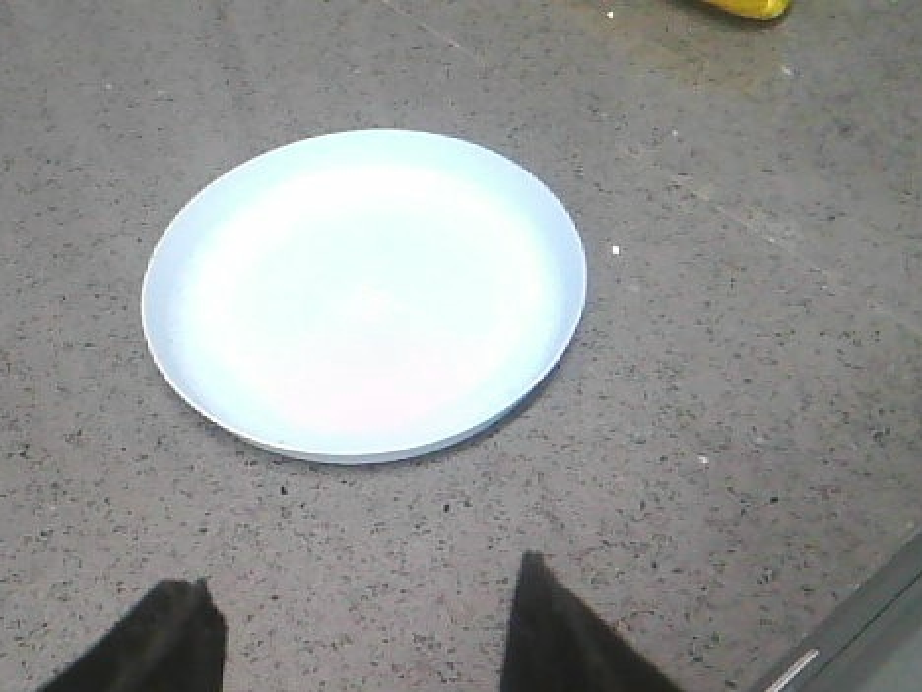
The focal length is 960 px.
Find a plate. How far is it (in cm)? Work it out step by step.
Location: (365, 294)
Opposite edges: (142, 296), (584, 296)
Size in the image = 584 - 142 = 442 px
Actual size ≈ 18.0 cm
Depth = focal length * actual size / size in the image = 960 * 18.0 / 442 = 39.1 cm
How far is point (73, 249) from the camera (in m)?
0.451
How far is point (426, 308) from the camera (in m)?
0.405
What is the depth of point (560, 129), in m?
0.472
